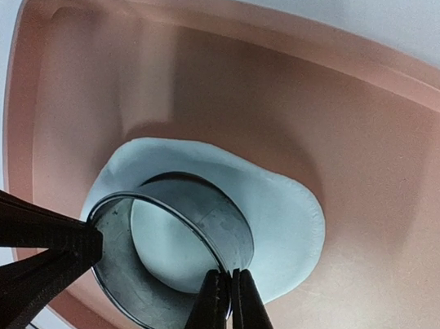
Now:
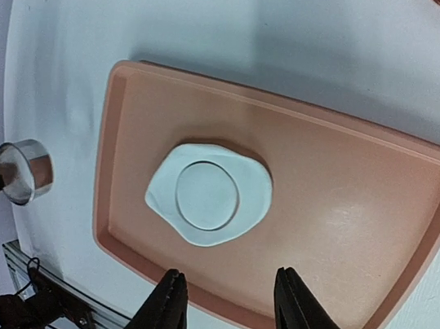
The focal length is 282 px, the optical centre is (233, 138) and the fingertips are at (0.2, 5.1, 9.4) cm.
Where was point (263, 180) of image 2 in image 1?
[311, 221]
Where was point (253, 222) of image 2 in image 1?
[274, 294]
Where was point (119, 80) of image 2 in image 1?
[35, 18]
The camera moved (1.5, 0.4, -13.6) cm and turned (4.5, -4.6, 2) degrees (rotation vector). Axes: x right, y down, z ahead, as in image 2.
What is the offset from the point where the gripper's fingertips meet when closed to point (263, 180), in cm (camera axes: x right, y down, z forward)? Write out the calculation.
Match in image 1: (311, 221)
Lens distortion: small
Corrected for the turn = (311, 221) rotated by (-4.5, 4.6, -2) degrees = (342, 245)
Shift in x = 342 - 263 = 79 px
Pixels from centre = 342 - 233 = 109 px
Depth = (focal length · move right - pixels from centre · move ahead) / shift = (282 · 1.5 - 109 · (-13.6)) / 79 = (423 - (-1482.4)) / 79 = 1905.4 / 79 = 24.1 cm
Right of the camera = (x - centre x) · depth / focal length = (263 - 233) · 24.1 / 282 = 2.6 cm
Down from the camera = (y - centre y) · depth / focal length = (180 - 138) · 24.1 / 282 = 3.6 cm
From the fingertips = (right, down, depth) - fingertips = (2.6, 3.6, 24.1) - (0.2, 5.1, 9.4) = (2.4, -1.5, 14.7) cm
Between the fingers? no
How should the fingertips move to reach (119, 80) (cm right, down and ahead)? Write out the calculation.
Match in image 1: (35, 18)
Lens distortion: too large to triangulate
Depth ≈ 27.8 cm
Right of the camera ≈ -12.0 cm
Down from the camera ≈ -6.2 cm
From the fingertips = (right, down, depth) - fingertips = (-12.0, -6.2, 27.8) - (0.2, 5.1, 9.4) = (-12.2, -11.3, 18.4) cm
Between the fingers? no
